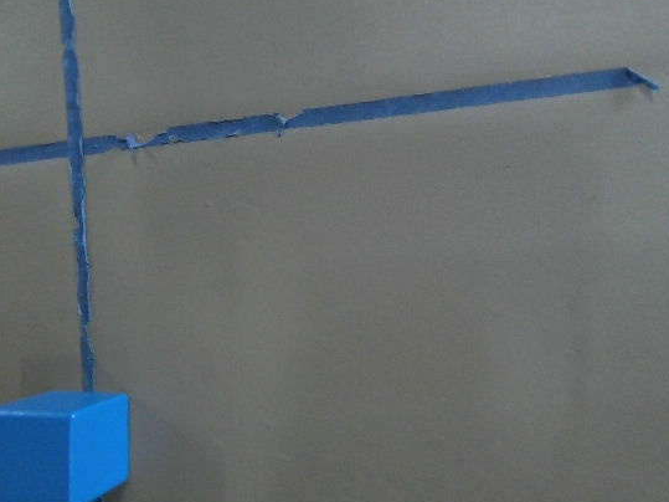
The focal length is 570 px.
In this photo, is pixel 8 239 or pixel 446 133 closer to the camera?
pixel 446 133

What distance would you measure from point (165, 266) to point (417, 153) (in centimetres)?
15.6

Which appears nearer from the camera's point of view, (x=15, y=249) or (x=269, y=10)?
(x=269, y=10)

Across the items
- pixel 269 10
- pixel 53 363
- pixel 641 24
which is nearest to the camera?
pixel 641 24

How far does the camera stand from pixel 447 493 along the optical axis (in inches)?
11.61

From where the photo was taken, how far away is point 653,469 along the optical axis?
0.274 m

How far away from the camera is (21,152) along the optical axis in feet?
1.161

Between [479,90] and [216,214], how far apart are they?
0.158 m

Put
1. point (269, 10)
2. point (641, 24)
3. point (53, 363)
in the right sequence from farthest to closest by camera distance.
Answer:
point (53, 363) > point (269, 10) > point (641, 24)

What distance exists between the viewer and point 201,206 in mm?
328

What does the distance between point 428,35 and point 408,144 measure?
5.9 centimetres

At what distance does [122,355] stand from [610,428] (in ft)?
0.877

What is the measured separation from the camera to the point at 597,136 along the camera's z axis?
0.285 m

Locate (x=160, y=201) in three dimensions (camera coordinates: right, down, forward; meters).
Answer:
(-0.099, -0.028, 0.334)

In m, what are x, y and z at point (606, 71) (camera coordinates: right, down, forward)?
(0.136, -0.090, 0.284)

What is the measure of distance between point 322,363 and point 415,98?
150mm

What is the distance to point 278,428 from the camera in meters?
0.315

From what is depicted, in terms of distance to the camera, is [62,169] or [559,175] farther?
[62,169]

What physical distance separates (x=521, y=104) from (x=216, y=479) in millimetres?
261

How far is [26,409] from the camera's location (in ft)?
0.978

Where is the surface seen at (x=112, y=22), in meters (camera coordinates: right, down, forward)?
(-0.130, -0.134, 0.344)

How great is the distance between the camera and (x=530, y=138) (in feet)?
0.956

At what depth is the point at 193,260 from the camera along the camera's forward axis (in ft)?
1.078
